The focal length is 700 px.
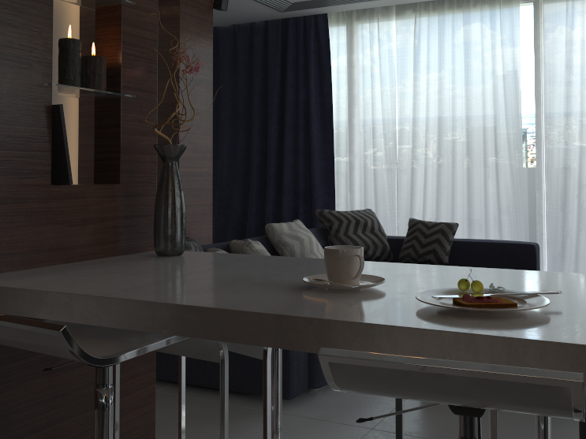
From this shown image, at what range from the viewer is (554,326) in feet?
3.71

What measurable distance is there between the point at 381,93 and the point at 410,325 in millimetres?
5374

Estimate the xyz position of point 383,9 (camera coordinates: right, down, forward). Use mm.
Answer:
(840, -1937, 6284)

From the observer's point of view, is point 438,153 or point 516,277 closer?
point 516,277

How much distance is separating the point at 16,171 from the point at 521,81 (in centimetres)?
498

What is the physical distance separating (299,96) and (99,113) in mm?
4597

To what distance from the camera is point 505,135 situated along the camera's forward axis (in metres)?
5.86

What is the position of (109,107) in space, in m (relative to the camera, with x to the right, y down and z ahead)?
(-0.57, -0.35, 2.15)

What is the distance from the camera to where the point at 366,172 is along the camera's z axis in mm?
6450

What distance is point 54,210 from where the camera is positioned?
192 cm

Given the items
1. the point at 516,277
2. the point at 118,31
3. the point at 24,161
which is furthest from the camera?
the point at 118,31

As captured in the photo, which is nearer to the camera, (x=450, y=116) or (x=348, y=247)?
(x=348, y=247)

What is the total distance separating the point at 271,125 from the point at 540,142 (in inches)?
98.3

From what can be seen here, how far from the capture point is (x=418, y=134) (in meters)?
6.19

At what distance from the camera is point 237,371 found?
323 cm

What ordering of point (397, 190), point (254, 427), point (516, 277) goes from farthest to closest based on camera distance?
point (397, 190) → point (254, 427) → point (516, 277)

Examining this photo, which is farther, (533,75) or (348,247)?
(533,75)

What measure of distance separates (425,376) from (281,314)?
12.2 inches

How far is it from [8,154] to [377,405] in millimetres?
2007

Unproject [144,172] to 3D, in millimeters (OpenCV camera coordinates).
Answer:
(-477, -153, 2242)

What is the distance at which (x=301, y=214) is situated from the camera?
6.71 meters

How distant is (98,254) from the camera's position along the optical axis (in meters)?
2.08

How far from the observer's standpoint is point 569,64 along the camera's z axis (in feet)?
18.0
